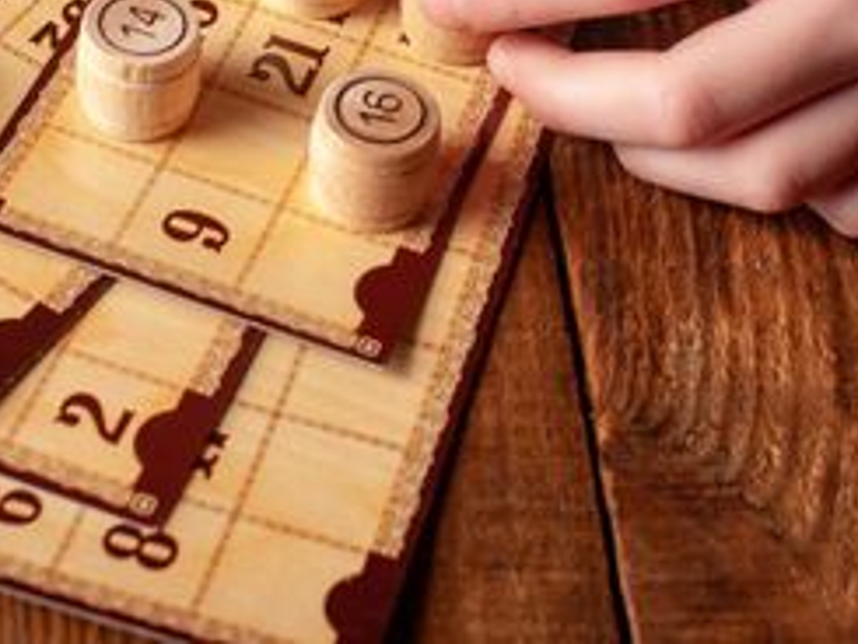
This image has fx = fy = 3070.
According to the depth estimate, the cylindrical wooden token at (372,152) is fifty-two centimetres from the camera.
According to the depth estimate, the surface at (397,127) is fifty-two centimetres from the camera.
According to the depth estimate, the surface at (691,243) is fifty-three centimetres from the camera.
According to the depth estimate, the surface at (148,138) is fifty-four centimetres from the camera.
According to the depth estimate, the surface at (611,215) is fifty-four centimetres from the camera.
